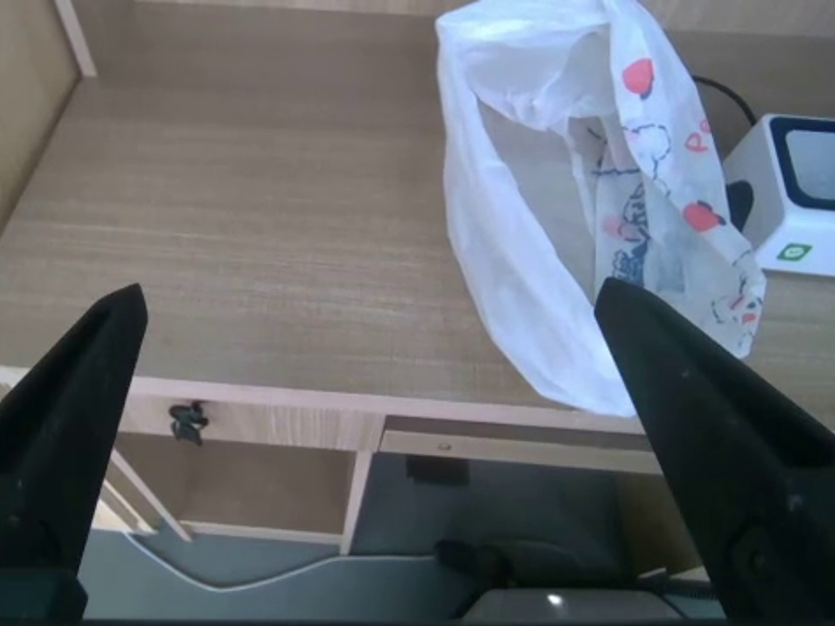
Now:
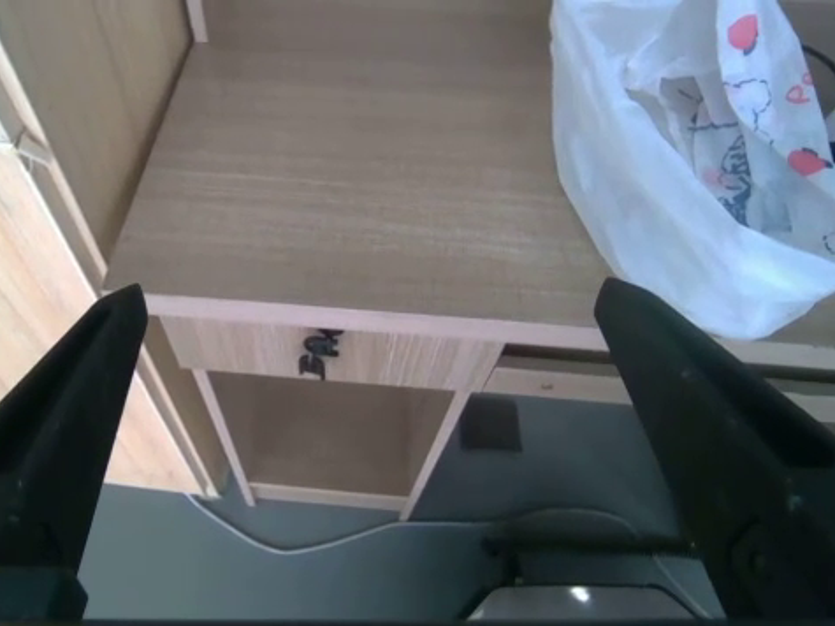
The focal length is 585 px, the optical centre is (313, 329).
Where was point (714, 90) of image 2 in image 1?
[616, 134]
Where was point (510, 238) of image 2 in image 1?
[390, 298]
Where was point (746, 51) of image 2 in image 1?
[642, 96]
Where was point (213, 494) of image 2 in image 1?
[148, 530]
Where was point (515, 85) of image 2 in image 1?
[418, 123]
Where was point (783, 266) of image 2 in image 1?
hidden
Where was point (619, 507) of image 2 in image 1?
[566, 538]
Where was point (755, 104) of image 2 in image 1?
[654, 151]
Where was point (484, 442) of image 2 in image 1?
[429, 476]
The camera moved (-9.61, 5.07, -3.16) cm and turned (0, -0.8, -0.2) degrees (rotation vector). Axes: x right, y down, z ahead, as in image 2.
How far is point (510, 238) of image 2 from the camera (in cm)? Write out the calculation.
Same point in image 1: (390, 298)
Lens distortion: small
Without the rotation = (390, 298) rotated by (0, 0.8, 0.2) degrees = (398, 298)
Disparity in x = 398 − 510 = -112 px
Pixels from centre = 398 − 313 = 85 px
Depth = (focal length × move right − pixels from centre × move ahead) / disparity = (585 × (-9.61) − 85 × (-3.16)) / (-112) = (-5621.85 − (-268.6)) / (-112) = -5353.25 / (-112) = 47.8 cm
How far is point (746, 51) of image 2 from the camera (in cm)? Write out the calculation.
Same point in image 1: (642, 96)
Lens distortion: small
Without the rotation = (642, 96) rotated by (0, 0.8, 0.2) degrees = (654, 95)
Disparity in x = 654 − 746 = -92 px
Pixels from centre = 654 − 313 = 341 px
Depth = (focal length × move right − pixels from centre × move ahead) / disparity = (585 × (-9.61) − 341 × (-3.16)) / (-92) = (-5621.85 − (-1077.56)) / (-92) = -4544.29 / (-92) = 49.4 cm
